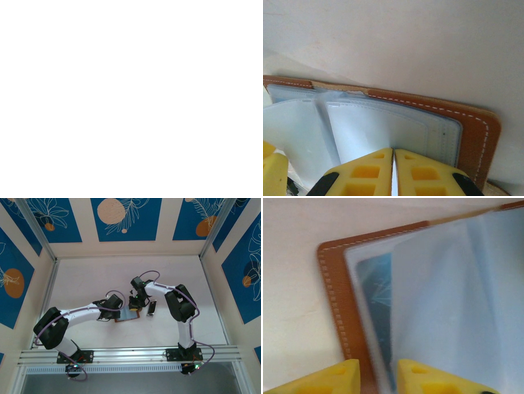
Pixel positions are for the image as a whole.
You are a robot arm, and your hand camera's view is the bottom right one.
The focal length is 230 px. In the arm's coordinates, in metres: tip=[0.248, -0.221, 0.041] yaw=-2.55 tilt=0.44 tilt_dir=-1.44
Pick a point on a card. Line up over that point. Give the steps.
Card: pixel (375, 292)
Going straight down, the gripper lands at: (370, 353)
Gap right in the picture ≈ 0.003 m
Gap up in the picture ≈ 0.030 m
Picture right, in the arm's axes = (cos(yaw), sin(yaw)) = (cos(-2.55), sin(-2.55)) = (-0.830, -0.558)
Picture up, in the arm's axes = (-sin(yaw), cos(yaw)) = (0.558, -0.830)
Move = gap right × picture right + gap up × picture up = 0.003 × (-0.830, -0.558) + 0.030 × (0.558, -0.830) = (0.014, -0.027) m
Target = tip + move = (0.248, -0.221) + (0.014, -0.027) = (0.262, -0.248) m
Length of the move = √(0.014² + (-0.027)²) = 0.030 m
Lined up already (within 0.02 m)? 0.030 ≥ 0.02, so no
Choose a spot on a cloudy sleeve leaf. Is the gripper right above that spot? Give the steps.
Cloudy sleeve leaf: pixel (460, 298)
Going straight down, the gripper lands at: (370, 353)
Gap right in the picture ≈ 0.049 m
Gap up in the picture ≈ 0.026 m
Picture right, in the arm's axes = (cos(yaw), sin(yaw)) = (cos(-2.55), sin(-2.55)) = (-0.830, -0.558)
Picture up, in the arm's axes = (-sin(yaw), cos(yaw)) = (0.558, -0.830)
Move = gap right × picture right + gap up × picture up = 0.049 × (-0.830, -0.558) + 0.026 × (0.558, -0.830) = (-0.026, -0.049) m
Target = tip + move = (0.248, -0.221) + (-0.026, -0.049) = (0.222, -0.270) m
Length of the move = √((-0.026)² + (-0.049)²) = 0.055 m
Lined up (within 0.02 m)? 0.055 ≥ 0.02, so no
